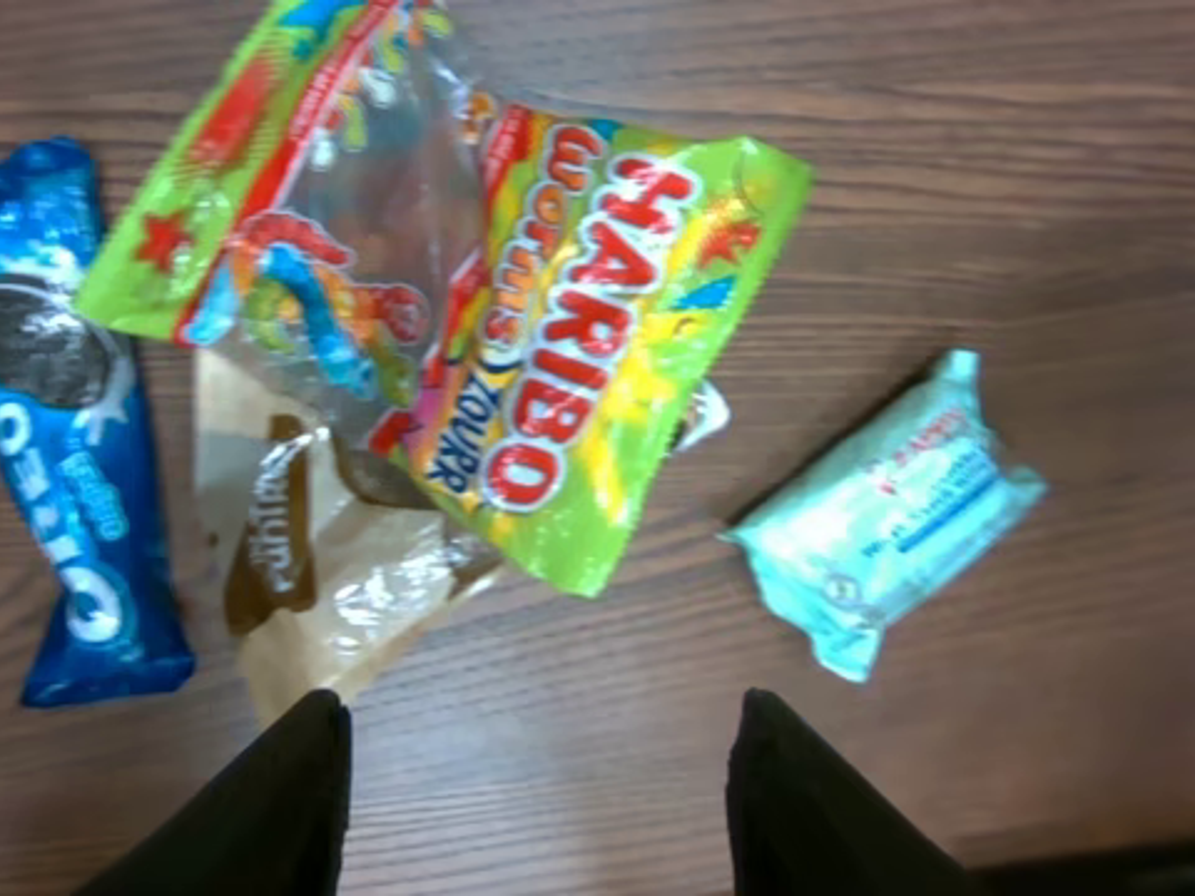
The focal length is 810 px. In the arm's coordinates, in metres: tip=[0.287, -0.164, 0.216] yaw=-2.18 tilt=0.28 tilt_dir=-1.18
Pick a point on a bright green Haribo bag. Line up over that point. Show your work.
Bright green Haribo bag: at (474, 265)
Spot straight below the gripper: (450, 455)
Error right in the image ≈ 0.008 m
Error up in the image ≈ 0.055 m
Image right, in the arm's axes = (cos(yaw), sin(yaw)) = (cos(-2.18), sin(-2.18)) = (-0.572, -0.820)
Image up, in the arm's axes = (-sin(yaw), cos(yaw)) = (0.820, -0.572)
Move = error right × image right + error up × image up = 0.008 × (-0.572, -0.820) + 0.055 × (0.820, -0.572) = (0.041, -0.038) m
Goal = tip + move = (0.287, -0.164) + (0.041, -0.038) = (0.328, -0.202) m
Length of the move = √(0.041² + (-0.038)²) = 0.056 m
Lined up to begin with (within 0.02 m)? 0.056 ≥ 0.02, so no
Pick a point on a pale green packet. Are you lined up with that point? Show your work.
Pale green packet: at (867, 533)
Spot straight below the gripper: (450, 455)
Error right in the image ≈ 0.164 m
Error up in the image ≈ -0.046 m
Image right, in the arm's axes = (cos(yaw), sin(yaw)) = (cos(-2.18), sin(-2.18)) = (-0.572, -0.820)
Image up, in the arm's axes = (-sin(yaw), cos(yaw)) = (0.820, -0.572)
Move = error right × image right + error up × image up = 0.164 × (-0.572, -0.820) + (-0.046) × (0.820, -0.572) = (-0.132, -0.108) m
Goal = tip + move = (0.287, -0.164) + (-0.132, -0.108) = (0.155, -0.272) m
Length of the move = √((-0.132)² + (-0.108)²) = 0.171 m
Lined up (within 0.02 m)? 0.171 ≥ 0.02, so no
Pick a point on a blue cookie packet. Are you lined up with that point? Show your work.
Blue cookie packet: at (11, 215)
Spot straight below the gripper: (450, 455)
Error right in the image ≈ -0.135 m
Error up in the image ≈ 0.070 m
Image right, in the arm's axes = (cos(yaw), sin(yaw)) = (cos(-2.18), sin(-2.18)) = (-0.572, -0.820)
Image up, in the arm's axes = (-sin(yaw), cos(yaw)) = (0.820, -0.572)
Move = error right × image right + error up × image up = -0.135 × (-0.572, -0.820) + 0.070 × (0.820, -0.572) = (0.135, 0.071) m
Goal = tip + move = (0.287, -0.164) + (0.135, 0.071) = (0.422, -0.093) m
Length of the move = √(0.135² + 0.071²) = 0.153 m
Lined up (within 0.02 m)? 0.153 ≥ 0.02, so no
